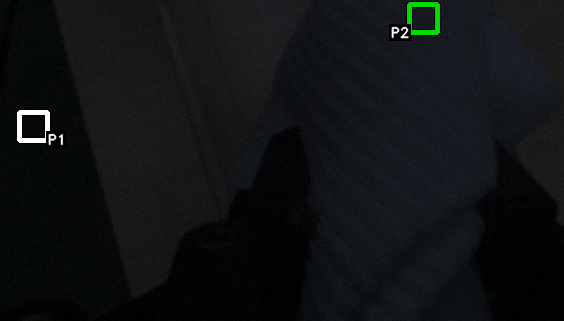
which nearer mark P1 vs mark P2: mark P2
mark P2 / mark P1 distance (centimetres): 107.3
